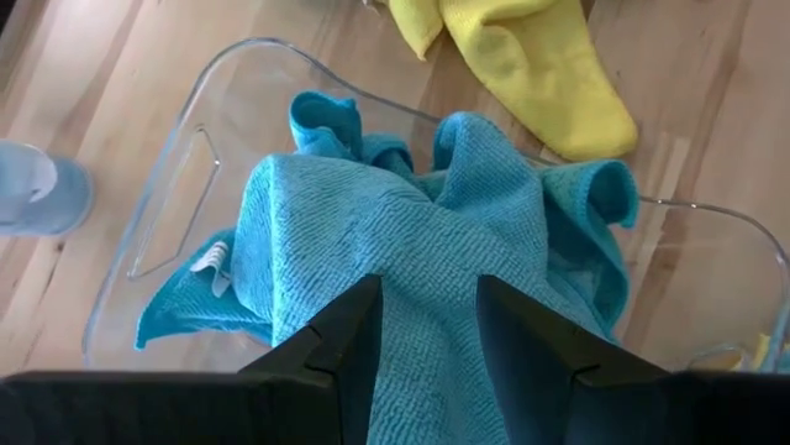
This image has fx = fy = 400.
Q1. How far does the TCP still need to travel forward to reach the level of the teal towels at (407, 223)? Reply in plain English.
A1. Around 35 millimetres to go.

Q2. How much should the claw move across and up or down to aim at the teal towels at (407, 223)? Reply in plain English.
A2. Roughly 7 millimetres left and 9 millimetres up.

